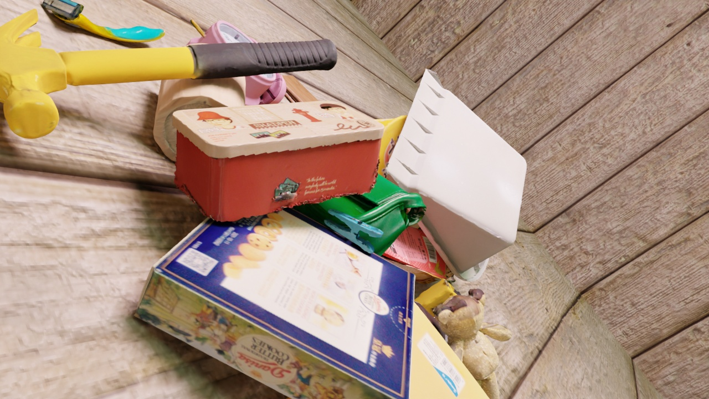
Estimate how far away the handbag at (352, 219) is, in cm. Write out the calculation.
Endpoints: (294, 208), (425, 211)
Physical span ≈ 14.1 cm
Span in pixels = √((425 - 294)² + (211 - 208)²) = 131 px
Focal length ≈ 510 px
Distance from the camera = focal length · physical span / span in pixels = 510 · 14.1 / 131 = 54.9 cm
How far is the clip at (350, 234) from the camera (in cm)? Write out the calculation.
Endpoints: (327, 210), (381, 237)
Physical span ≈ 5.5 cm
Span in pixels = √((381 - 327)² + (237 - 210)²) = 60 px
Distance from the camera = focal length · physical span / span in pixels = 510 · 5.5 / 60 = 46.8 cm
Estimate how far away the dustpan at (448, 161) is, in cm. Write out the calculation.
Endpoints: (402, 125), (515, 239)
Physical span ≈ 23.1 cm
Span in pixels = √((515 - 402)² + (239 - 125)²) = 161 px
Distance from the camera = focal length · physical span / span in pixels = 510 · 23.1 / 161 = 73.2 cm
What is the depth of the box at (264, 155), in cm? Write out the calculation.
Endpoints: (174, 163), (380, 151)
Physical span ≈ 17.9 cm
Span in pixels = √((380 - 174)² + (163 - 151)²) = 206 px
Distance from the camera = focal length · physical span / span in pixels = 510 · 17.9 / 206 = 44.3 cm
